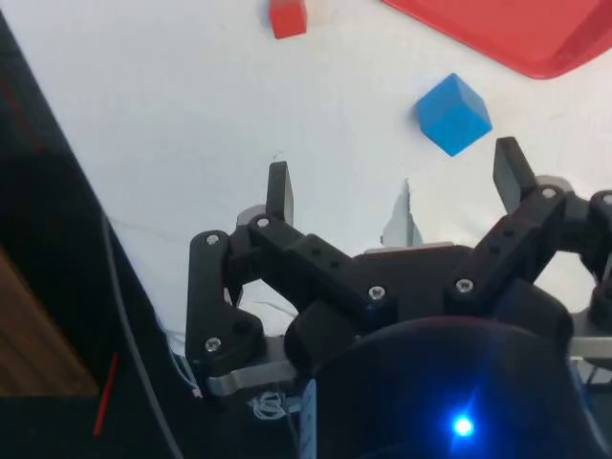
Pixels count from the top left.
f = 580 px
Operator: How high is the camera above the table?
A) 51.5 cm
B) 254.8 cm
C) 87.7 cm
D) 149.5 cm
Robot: A
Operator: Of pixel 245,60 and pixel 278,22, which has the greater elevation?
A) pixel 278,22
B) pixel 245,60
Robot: A
